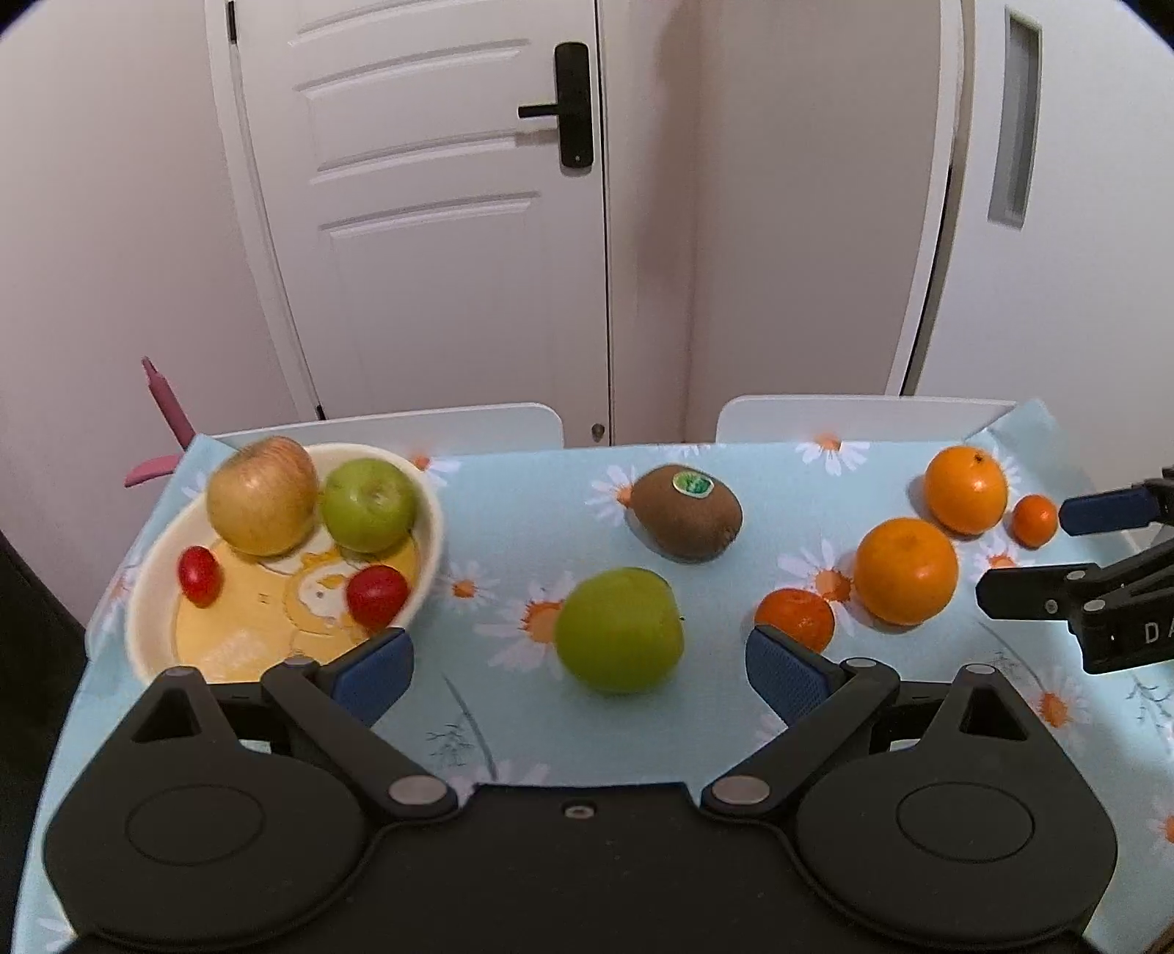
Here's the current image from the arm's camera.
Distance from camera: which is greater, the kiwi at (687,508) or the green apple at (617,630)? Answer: The kiwi
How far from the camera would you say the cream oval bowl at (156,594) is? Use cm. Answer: ~25.5 cm
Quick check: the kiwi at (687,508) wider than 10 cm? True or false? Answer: False
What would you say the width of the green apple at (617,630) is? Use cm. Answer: ~5.3 cm
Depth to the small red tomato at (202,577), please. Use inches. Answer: ~10.3 in
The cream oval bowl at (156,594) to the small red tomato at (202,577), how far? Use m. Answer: ~0.038 m
